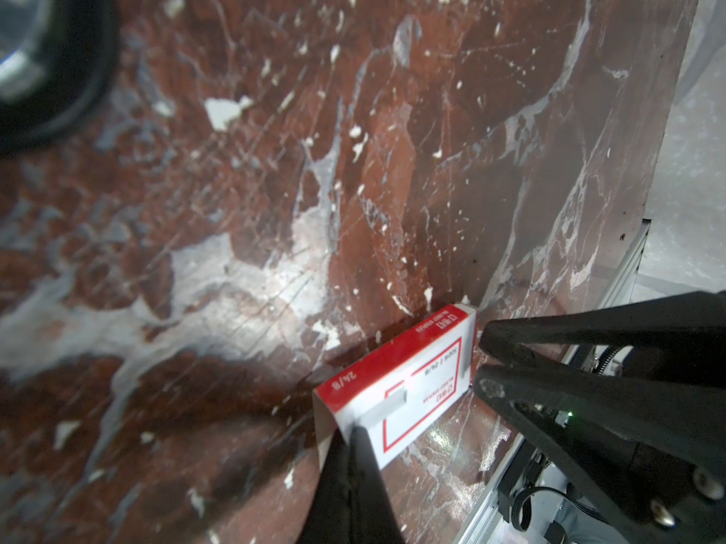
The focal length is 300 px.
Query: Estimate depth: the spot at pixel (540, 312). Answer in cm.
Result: 22.1 cm
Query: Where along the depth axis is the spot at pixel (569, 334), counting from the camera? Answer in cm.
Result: 12.4 cm
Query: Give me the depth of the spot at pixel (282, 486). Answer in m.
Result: 0.092 m
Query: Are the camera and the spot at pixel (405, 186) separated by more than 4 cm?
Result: Yes
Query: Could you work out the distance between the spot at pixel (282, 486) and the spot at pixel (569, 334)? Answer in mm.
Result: 117 mm
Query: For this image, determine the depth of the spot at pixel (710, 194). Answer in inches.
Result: 15.4 in
